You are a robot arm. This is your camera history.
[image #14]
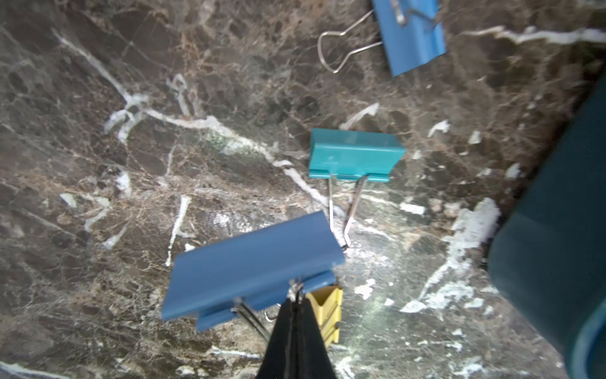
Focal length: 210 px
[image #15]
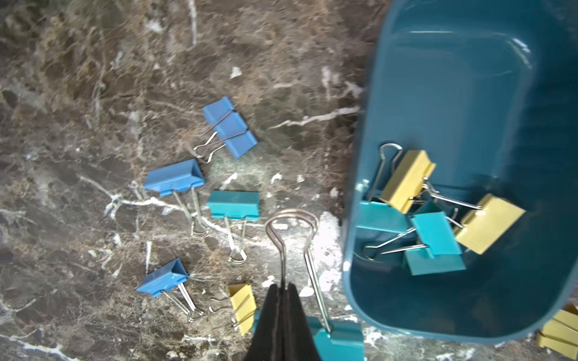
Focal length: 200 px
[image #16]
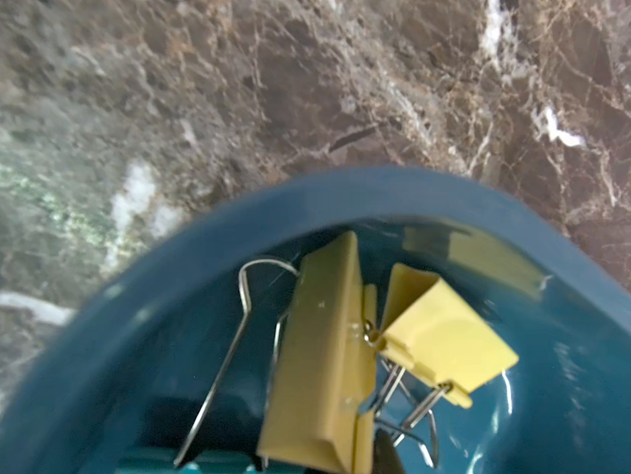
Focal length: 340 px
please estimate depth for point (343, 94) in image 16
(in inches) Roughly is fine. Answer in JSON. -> {"value_in": 4}
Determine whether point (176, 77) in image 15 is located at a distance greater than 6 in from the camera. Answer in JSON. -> {"value": true}
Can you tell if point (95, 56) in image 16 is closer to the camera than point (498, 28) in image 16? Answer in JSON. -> {"value": true}
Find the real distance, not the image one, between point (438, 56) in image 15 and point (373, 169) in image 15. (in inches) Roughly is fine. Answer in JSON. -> {"value_in": 4}
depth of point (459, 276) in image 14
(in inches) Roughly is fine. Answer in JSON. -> {"value_in": 6}
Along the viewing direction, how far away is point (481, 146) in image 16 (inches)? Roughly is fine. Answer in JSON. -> {"value_in": 5}
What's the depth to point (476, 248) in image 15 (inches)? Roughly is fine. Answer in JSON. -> {"value_in": 7}
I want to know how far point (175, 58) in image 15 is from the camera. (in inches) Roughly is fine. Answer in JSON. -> {"value_in": 7}
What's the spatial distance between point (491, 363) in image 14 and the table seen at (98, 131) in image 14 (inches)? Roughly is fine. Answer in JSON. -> {"value_in": 14}
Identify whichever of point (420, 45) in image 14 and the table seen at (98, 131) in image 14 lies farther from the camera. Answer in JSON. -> {"value": "table seen at (98, 131) in image 14"}
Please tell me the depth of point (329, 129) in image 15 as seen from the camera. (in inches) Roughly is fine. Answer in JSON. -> {"value_in": 8}
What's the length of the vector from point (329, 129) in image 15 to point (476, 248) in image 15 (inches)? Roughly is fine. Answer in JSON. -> {"value_in": 7}
